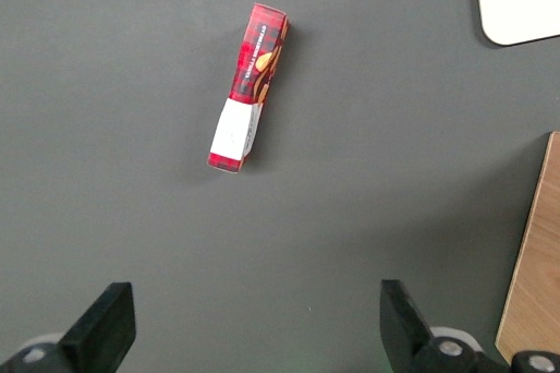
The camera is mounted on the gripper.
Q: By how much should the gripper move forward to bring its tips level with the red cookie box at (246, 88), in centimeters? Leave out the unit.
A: 37.0
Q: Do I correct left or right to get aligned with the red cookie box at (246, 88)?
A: left
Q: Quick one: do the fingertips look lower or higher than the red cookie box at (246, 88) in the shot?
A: lower
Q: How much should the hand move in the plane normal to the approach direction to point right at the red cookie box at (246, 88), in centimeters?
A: 3.3 to the left, 6.5 up
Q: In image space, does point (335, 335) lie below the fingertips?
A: yes
